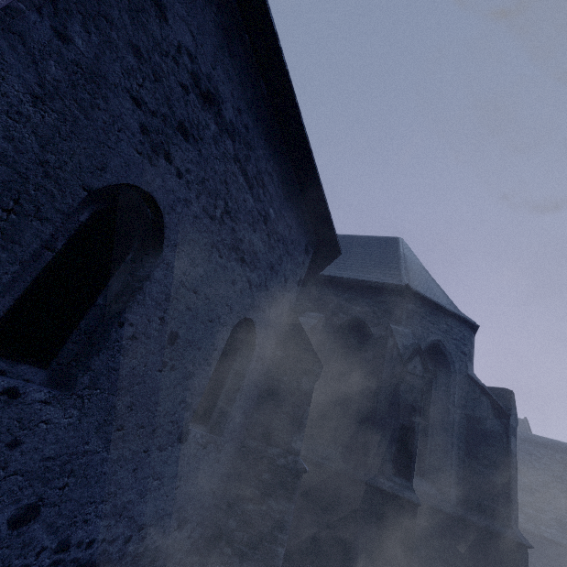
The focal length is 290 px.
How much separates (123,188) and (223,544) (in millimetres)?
5681

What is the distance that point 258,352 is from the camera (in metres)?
5.84

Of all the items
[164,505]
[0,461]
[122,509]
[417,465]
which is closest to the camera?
[0,461]

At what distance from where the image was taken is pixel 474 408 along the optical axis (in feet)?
26.1

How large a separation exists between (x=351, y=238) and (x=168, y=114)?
11.8m

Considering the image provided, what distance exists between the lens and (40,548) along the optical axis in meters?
2.67

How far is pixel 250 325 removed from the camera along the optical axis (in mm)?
5646

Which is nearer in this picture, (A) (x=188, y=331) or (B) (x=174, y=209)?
(B) (x=174, y=209)

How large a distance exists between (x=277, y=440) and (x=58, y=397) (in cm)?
403

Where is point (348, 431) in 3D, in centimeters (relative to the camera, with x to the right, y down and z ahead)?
(170, 386, 763)

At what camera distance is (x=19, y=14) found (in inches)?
73.3

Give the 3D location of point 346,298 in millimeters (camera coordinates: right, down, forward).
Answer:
(2069, 476, 9548)

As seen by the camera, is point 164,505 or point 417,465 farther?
point 417,465

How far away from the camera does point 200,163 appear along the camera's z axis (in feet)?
12.7

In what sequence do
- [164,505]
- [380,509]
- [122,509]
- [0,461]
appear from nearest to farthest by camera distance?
1. [0,461]
2. [122,509]
3. [164,505]
4. [380,509]

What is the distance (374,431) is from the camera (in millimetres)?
6968

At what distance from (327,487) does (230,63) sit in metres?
8.14

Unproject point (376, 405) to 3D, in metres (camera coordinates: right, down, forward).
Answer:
(2.36, 3.10, 7.46)

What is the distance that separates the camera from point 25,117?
223 cm

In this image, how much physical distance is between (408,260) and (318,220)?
5.89 metres

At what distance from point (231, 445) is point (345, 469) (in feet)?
10.2

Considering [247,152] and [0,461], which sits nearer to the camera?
[0,461]

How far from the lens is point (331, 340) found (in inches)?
354
